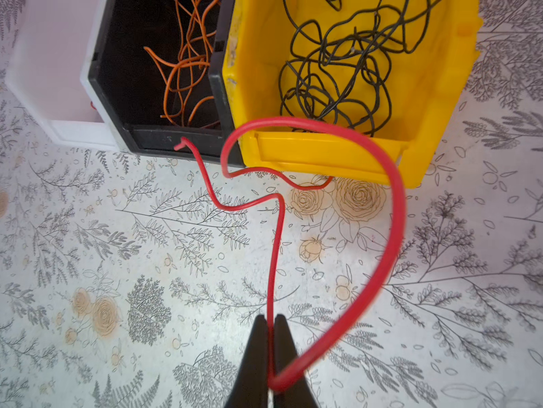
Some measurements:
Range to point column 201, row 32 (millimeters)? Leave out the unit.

233

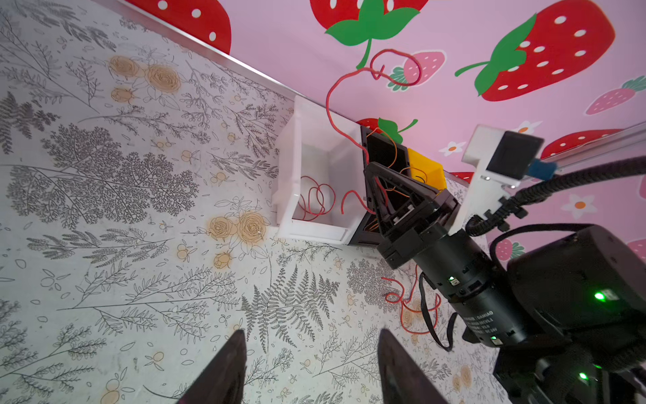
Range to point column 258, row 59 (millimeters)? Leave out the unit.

396

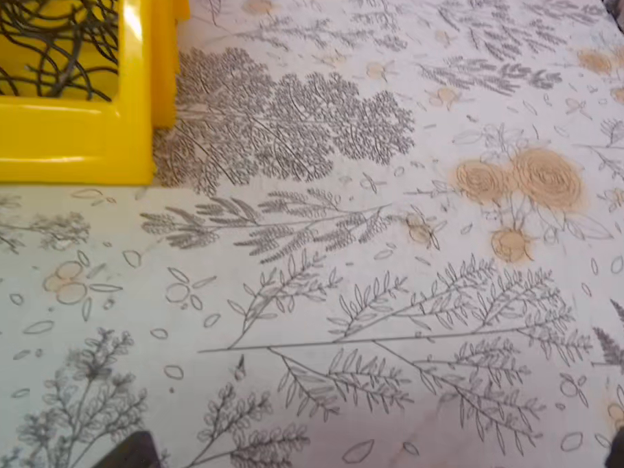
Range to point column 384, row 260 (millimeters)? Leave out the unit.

206

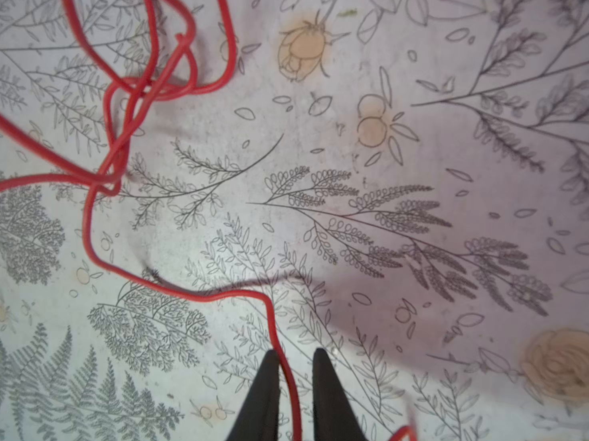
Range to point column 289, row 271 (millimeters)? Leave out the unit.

117

